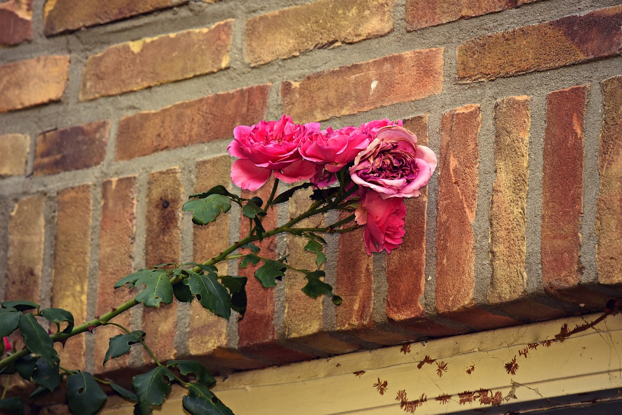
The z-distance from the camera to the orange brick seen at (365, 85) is 1.35 metres.
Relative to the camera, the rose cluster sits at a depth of 1.17 metres.
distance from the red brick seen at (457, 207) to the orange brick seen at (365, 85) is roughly 0.19 metres
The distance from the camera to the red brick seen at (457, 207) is 1.25 metres.
